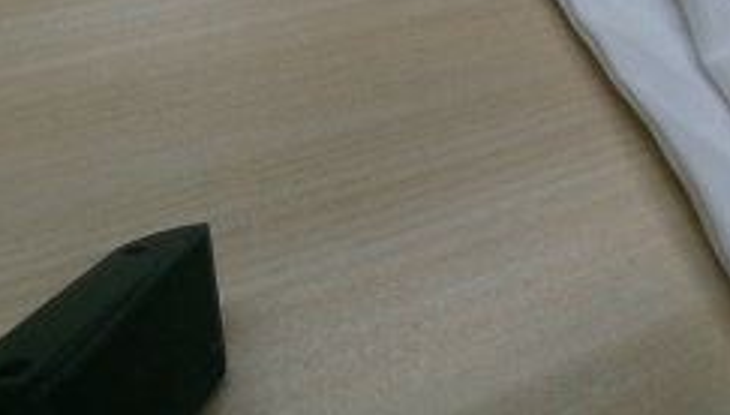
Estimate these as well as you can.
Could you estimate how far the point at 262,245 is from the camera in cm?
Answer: About 11.4 cm
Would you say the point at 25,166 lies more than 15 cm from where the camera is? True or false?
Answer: False
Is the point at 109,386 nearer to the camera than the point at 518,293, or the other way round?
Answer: The point at 109,386
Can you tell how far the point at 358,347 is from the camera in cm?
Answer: About 10.5 cm
